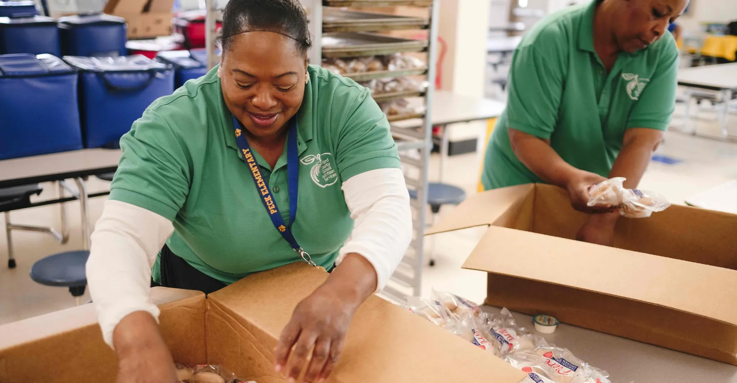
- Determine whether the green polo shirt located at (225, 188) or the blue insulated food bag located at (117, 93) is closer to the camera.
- the green polo shirt
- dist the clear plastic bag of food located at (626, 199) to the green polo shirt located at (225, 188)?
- about 0.99 metres
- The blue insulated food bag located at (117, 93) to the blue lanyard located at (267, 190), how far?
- about 1.98 metres
